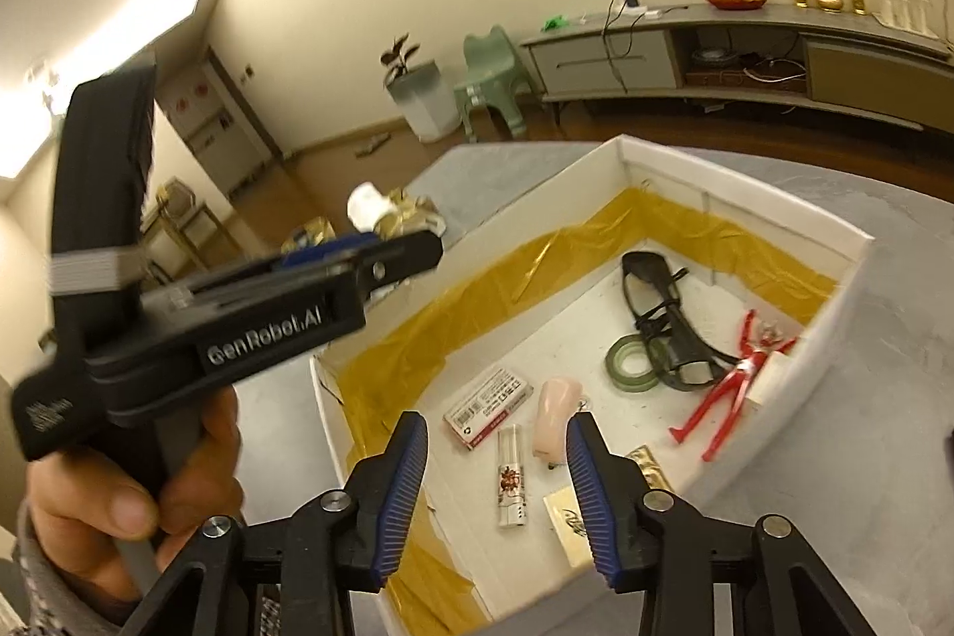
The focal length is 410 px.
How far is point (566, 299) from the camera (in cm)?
36.9
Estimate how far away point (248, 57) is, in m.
3.22
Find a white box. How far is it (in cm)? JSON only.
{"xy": [730, 183], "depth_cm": 22.4}
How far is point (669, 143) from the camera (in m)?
1.31
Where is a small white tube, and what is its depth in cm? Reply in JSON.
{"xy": [512, 478], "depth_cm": 27.8}
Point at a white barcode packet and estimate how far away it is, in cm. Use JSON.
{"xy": [489, 399], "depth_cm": 32.5}
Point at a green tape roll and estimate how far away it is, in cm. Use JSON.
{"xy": [632, 362], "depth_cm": 30.4}
